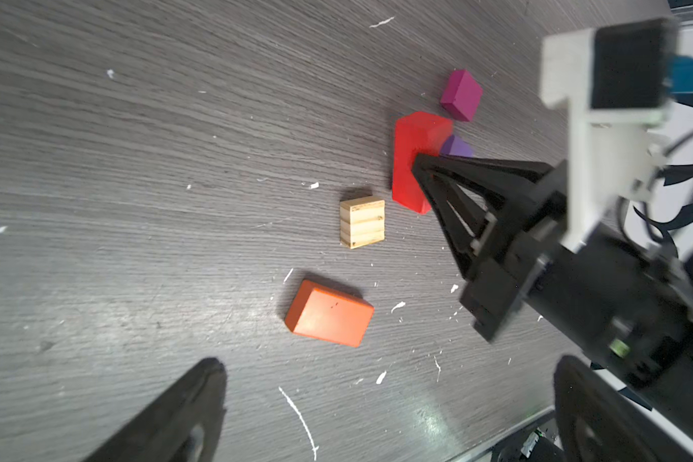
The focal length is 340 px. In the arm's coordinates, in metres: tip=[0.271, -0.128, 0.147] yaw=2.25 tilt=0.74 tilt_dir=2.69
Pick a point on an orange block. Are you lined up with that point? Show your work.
Orange block: at (327, 314)
Where the gripper would land if lowered straight down: (232, 243)
Error right in the picture: about 0.054 m
Error up in the picture: about -0.055 m
Picture right, in the arm's axes = (cos(yaw), sin(yaw)) = (cos(2.25), sin(2.25)) = (-0.628, 0.778)
Picture up, in the arm's axes = (-sin(yaw), cos(yaw)) = (-0.778, -0.628)
Move = error right * picture right + error up * picture up = 0.054 * (-0.628, 0.778) + (-0.055) * (-0.778, -0.628) = (0.009, 0.077) m
Target = tip + move = (0.271, -0.128) + (0.009, 0.077) = (0.280, -0.051) m
Length of the move = sqrt(0.009^2 + 0.077^2) = 0.078 m
Lined up (within 0.02 m)? 0.078 >= 0.02, so no
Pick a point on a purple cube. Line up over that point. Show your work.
Purple cube: at (463, 92)
Where the gripper would land if lowered straight down: (232, 243)
Error right in the picture: about 0.183 m
Error up in the picture: about 0.087 m
Picture right, in the arm's axes = (cos(yaw), sin(yaw)) = (cos(2.25), sin(2.25)) = (-0.628, 0.778)
Picture up, in the arm's axes = (-sin(yaw), cos(yaw)) = (-0.778, -0.628)
Move = error right * picture right + error up * picture up = 0.183 * (-0.628, 0.778) + 0.087 * (-0.778, -0.628) = (-0.183, 0.088) m
Target = tip + move = (0.271, -0.128) + (-0.183, 0.088) = (0.088, -0.040) m
Length of the move = sqrt((-0.183)^2 + 0.088^2) = 0.203 m
Lined up before moving (within 0.02 m)? 0.203 >= 0.02, so no
